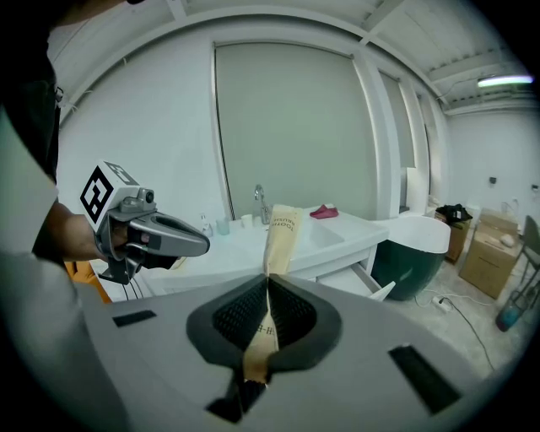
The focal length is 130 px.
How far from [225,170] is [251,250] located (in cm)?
65.1

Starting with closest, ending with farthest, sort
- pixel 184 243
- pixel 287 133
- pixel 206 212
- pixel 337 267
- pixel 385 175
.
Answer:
pixel 184 243 → pixel 337 267 → pixel 206 212 → pixel 287 133 → pixel 385 175

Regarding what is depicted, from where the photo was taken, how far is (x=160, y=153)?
68.2 cm

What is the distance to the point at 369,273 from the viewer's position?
54.6cm

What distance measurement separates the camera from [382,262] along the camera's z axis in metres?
0.736

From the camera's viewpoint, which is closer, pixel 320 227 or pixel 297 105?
pixel 320 227

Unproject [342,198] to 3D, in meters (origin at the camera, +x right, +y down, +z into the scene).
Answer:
(0.701, -0.145, 1.146)

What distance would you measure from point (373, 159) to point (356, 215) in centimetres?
65.3

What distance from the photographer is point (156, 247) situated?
0.388ft

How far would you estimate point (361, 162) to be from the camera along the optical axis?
110.2 centimetres

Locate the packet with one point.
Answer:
(283, 232)

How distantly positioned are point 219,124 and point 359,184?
4.643ft

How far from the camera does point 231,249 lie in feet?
2.109

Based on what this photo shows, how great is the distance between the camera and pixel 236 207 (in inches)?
39.40

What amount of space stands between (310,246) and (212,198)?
27.59 inches

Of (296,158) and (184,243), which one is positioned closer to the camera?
(184,243)

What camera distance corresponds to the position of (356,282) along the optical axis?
0.527 m

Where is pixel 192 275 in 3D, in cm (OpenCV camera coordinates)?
(-26.9, 21.3, 37.4)
